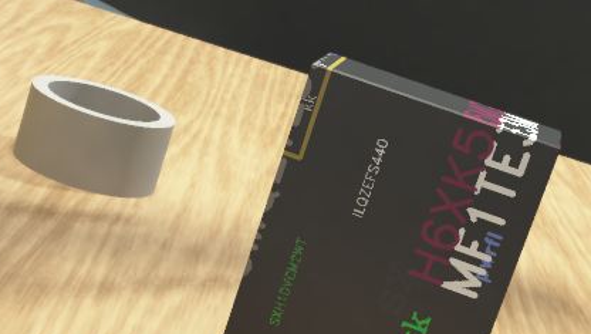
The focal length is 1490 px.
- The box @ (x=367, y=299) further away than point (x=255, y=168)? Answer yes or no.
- no
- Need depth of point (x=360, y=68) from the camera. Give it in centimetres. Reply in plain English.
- Point (x=360, y=68) is at a depth of 57.4 cm.
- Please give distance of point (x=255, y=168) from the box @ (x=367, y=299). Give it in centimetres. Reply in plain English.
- The distance separating point (x=255, y=168) and the box @ (x=367, y=299) is roughly 56.5 cm.
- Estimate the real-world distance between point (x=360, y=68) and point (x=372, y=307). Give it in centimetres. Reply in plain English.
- Between point (x=360, y=68) and point (x=372, y=307), the distance is 9.1 cm.
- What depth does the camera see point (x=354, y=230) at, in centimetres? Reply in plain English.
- Point (x=354, y=230) sits 56.3 cm from the camera.
